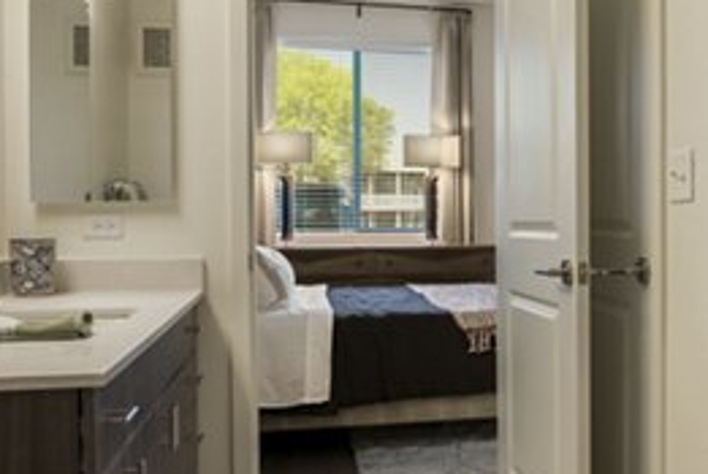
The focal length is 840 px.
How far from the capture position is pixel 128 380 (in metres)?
1.73

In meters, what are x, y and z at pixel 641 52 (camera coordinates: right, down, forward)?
(0.76, -0.49, 2.11)

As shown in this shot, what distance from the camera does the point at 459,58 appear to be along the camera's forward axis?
6561mm

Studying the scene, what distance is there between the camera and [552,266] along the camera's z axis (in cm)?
230

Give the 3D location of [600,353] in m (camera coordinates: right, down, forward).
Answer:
(0.76, 0.36, 2.49)

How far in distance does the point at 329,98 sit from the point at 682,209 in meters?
5.18

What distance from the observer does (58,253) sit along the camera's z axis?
9.57 ft

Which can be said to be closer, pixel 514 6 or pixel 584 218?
pixel 584 218

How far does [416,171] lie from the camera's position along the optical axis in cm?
687

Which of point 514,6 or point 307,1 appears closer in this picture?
point 514,6

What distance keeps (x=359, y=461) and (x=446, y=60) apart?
3.71 meters

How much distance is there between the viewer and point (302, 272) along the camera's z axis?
19.1 feet

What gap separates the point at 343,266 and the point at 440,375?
2135mm

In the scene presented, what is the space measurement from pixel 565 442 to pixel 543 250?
1.81 feet

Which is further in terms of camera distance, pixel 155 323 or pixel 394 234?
pixel 394 234

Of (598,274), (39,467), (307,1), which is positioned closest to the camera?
(39,467)

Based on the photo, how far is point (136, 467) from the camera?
71.7 inches

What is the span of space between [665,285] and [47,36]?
6.80ft

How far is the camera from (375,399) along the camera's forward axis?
381cm

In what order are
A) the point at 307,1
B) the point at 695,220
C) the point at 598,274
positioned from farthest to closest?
1. the point at 307,1
2. the point at 598,274
3. the point at 695,220

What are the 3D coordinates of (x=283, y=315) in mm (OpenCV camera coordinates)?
(-273, 333, 3708)

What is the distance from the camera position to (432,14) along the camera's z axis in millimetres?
6636

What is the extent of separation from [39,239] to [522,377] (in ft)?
5.16
